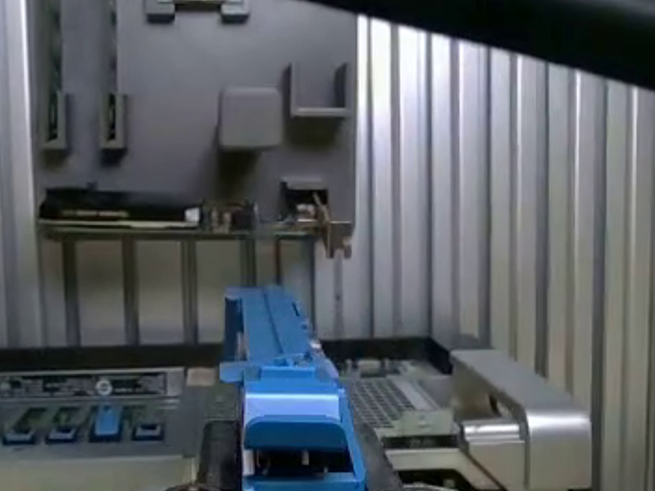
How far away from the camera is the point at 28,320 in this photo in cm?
46.6

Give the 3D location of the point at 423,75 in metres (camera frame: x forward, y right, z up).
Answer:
(0.496, 0.062, 0.113)

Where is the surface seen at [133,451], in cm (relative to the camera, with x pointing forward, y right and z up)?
(32.5, -8.8, -9.4)

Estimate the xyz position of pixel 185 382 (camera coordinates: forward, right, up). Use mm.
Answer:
(460, -91, -87)

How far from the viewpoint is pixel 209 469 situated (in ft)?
0.41

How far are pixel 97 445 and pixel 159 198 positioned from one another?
0.16 meters

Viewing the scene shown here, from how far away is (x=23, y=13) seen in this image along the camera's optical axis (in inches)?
17.66

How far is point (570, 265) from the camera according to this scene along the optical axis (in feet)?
1.73

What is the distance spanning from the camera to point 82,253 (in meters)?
0.47

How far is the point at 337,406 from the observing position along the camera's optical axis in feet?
0.42

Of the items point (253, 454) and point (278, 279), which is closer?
point (253, 454)

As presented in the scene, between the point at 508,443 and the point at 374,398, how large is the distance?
0.274 feet

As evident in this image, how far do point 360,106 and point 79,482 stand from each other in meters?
0.30

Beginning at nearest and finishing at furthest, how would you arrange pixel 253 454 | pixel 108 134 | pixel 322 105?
pixel 253 454 → pixel 108 134 → pixel 322 105

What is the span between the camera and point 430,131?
50.1cm

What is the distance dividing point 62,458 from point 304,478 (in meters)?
0.23

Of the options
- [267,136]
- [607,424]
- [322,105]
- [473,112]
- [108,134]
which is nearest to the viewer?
[267,136]

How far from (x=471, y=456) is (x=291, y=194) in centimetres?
18.4

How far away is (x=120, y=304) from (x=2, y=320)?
7.9 centimetres

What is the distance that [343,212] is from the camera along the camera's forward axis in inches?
19.25

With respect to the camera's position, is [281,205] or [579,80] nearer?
[281,205]

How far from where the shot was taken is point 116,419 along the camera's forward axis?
0.35 meters

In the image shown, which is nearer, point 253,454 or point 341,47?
point 253,454
